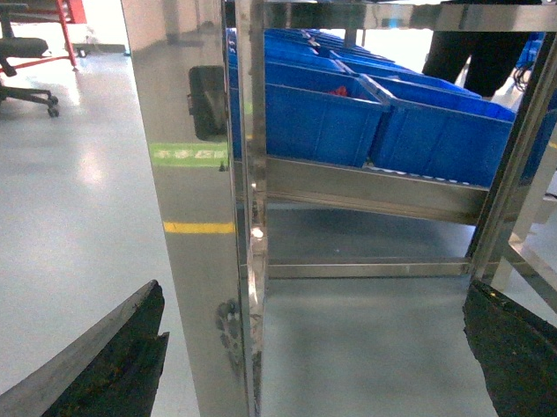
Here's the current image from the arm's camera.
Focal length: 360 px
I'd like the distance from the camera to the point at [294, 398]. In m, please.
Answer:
0.655 metres.
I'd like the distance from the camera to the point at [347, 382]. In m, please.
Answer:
0.687 metres.
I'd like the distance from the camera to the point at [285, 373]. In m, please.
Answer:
0.699 metres.
